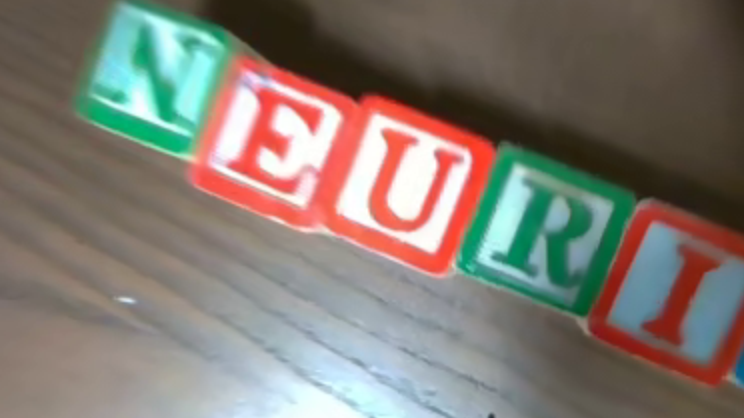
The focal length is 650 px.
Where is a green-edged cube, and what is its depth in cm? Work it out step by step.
Pixel: (541, 241)
Endpoints: (481, 206), (612, 257)
Size in the image = √((612 − 481)² + (257 − 206)²) = 141 px
Physical size ≈ 2.9 cm
Distance = focal length × physical size / size in the image = 650 × 2.9 / 141 = 13.4 cm
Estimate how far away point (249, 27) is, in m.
0.17
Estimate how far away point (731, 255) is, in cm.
13.0
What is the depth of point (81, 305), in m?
0.18
